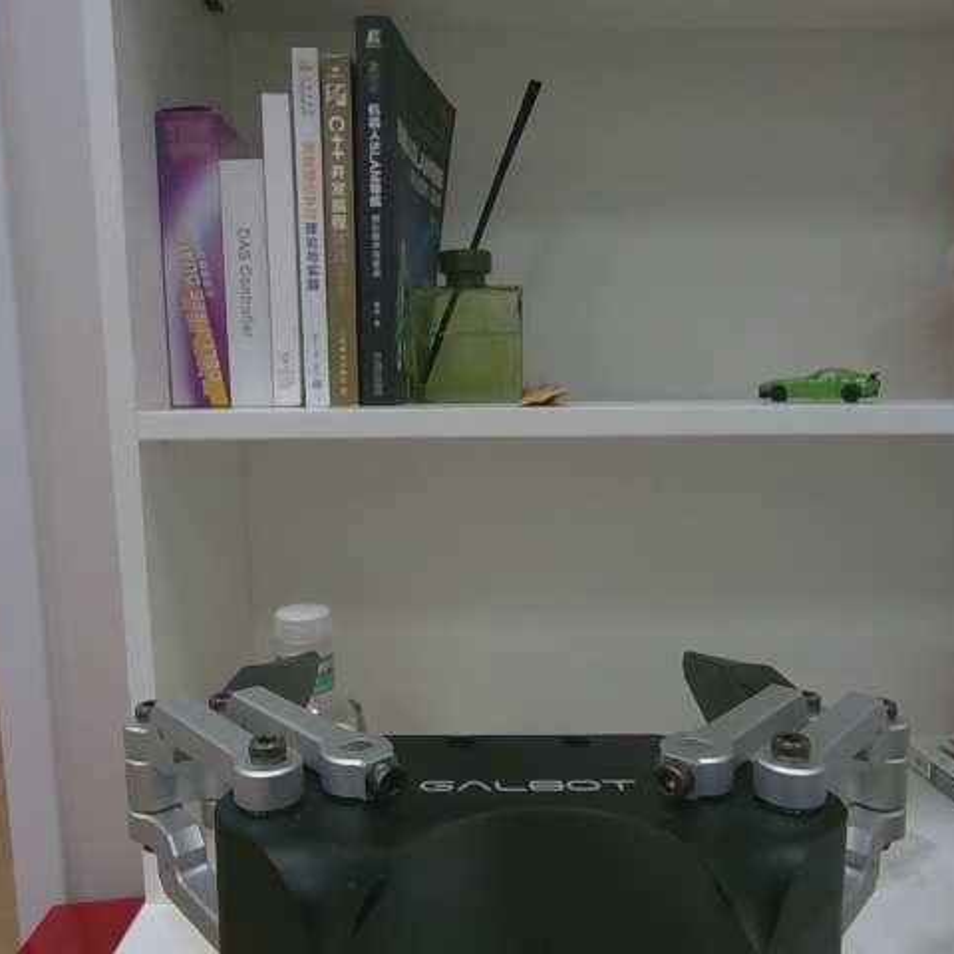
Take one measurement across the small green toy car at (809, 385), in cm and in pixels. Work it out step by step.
Actual size ≈ 8.1 cm
Endpoints: (760, 385), (879, 385)
Size in pixels = 879 − 760 = 119 px
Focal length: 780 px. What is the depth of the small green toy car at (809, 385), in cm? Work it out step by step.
Distance = focal length × actual size ÷ size in pixels = 780 × 8.1 ÷ 119 = 53.1 cm
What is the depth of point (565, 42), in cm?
68.4
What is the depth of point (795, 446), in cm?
73.6
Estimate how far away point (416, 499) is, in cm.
74.5
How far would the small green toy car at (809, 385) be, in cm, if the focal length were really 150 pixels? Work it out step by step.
Distance = focal length × actual size ÷ size in pixels = 150 × 8.1 ÷ 119 = 10.2 cm
